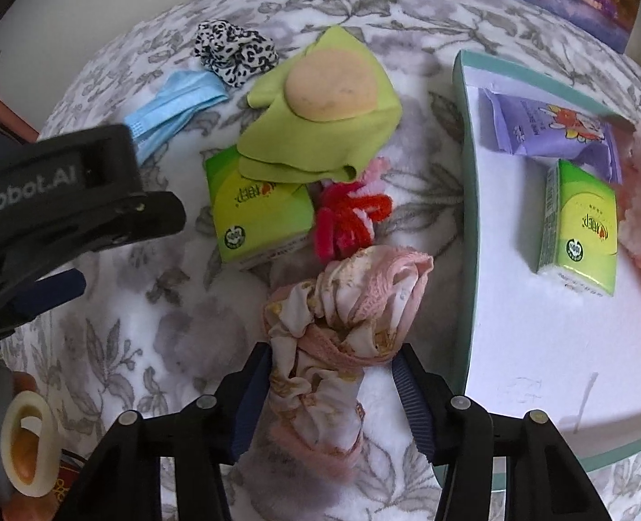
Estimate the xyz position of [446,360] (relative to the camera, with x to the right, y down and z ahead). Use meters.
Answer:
(0.059, 0.046, 0.115)

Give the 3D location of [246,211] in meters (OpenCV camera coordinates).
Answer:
(-0.034, -0.022, 0.123)

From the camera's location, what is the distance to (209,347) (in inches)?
5.40

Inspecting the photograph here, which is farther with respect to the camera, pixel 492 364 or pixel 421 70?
pixel 421 70

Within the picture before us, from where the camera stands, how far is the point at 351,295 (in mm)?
103

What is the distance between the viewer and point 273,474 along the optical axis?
0.374ft

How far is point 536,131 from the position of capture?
0.11 m

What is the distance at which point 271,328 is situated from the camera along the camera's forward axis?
10.9cm

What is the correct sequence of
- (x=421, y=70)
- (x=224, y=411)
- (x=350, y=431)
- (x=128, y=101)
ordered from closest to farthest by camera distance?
1. (x=224, y=411)
2. (x=350, y=431)
3. (x=421, y=70)
4. (x=128, y=101)

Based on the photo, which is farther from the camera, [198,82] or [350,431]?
[198,82]

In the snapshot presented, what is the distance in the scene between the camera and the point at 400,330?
10.3 centimetres

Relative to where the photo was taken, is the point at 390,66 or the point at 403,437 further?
the point at 390,66

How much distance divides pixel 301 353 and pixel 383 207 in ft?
0.24

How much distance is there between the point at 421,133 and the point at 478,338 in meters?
0.12

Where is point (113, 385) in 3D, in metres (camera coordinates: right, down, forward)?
(-0.150, 0.086, 0.144)

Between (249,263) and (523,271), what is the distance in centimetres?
13.8

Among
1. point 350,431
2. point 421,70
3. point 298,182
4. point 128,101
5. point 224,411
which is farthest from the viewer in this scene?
point 128,101

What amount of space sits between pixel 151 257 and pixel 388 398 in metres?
0.16

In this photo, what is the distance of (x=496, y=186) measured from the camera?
0.13 meters

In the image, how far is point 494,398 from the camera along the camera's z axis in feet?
0.34

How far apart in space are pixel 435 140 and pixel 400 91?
0.151ft

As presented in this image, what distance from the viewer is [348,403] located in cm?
9.4

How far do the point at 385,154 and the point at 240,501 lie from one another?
8.54 inches
